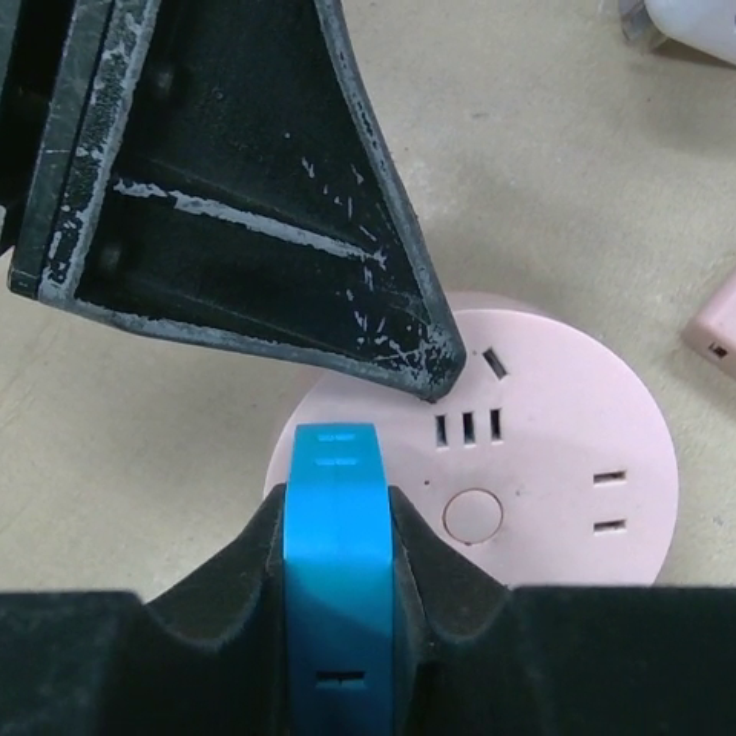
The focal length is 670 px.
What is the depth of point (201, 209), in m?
0.113
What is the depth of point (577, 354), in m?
0.151
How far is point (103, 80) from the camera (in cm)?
9.0
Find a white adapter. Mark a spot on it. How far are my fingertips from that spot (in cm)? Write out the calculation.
Where the fingertips would meet: pixel (341, 495), depth ~ 14.8 cm
White adapter: pixel (529, 463), depth ~ 15.6 cm
Forward = object depth - fingertip depth = 15.6 - 14.8 = 0.8 cm
Right of the fingertips ~ 4.4 cm
Down from the fingertips ~ -0.6 cm
Total distance = sqrt(forward**2 + right**2 + down**2) = sqrt(0.8**2 + 4.4**2 + (-0.6)**2) = 4.5 cm
